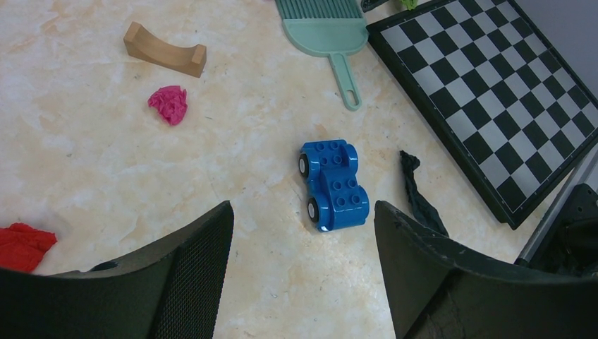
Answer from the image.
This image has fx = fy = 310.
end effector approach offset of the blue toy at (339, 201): 9 centimeters
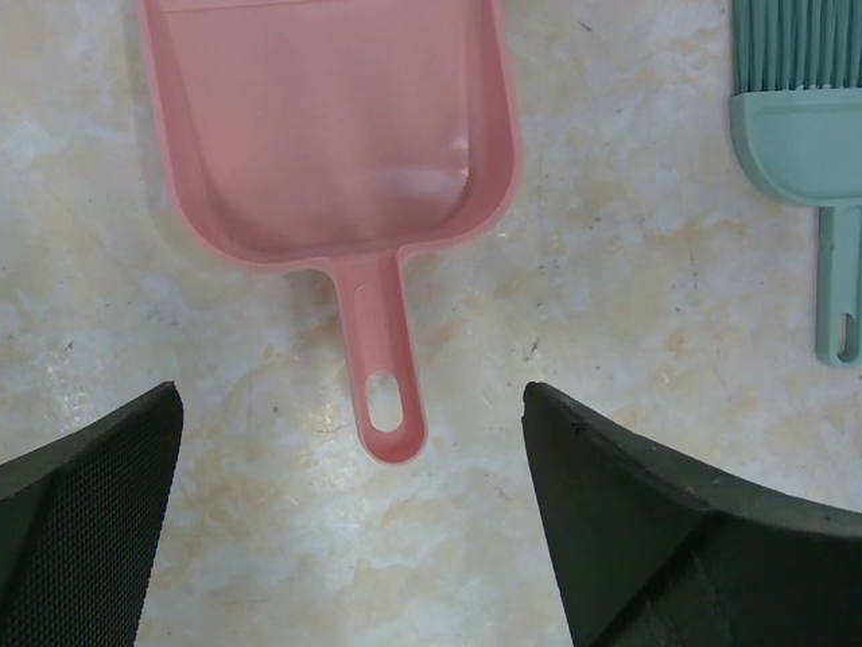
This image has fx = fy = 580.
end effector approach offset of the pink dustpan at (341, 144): 14 centimeters
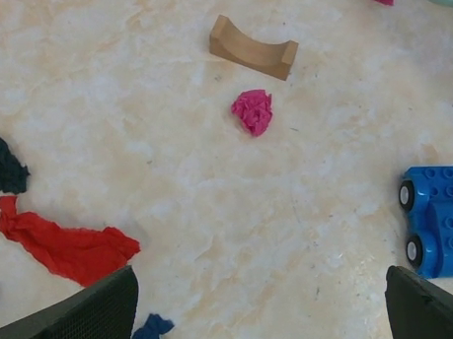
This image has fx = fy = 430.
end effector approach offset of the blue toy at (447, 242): 12 centimeters
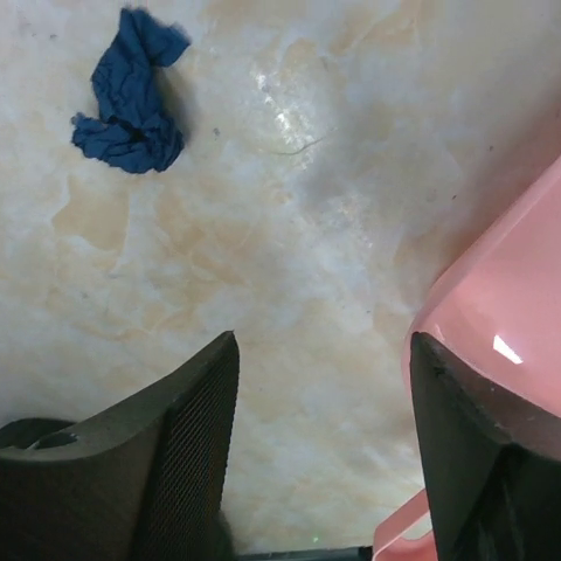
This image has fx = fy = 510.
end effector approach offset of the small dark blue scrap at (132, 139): 5 centimeters
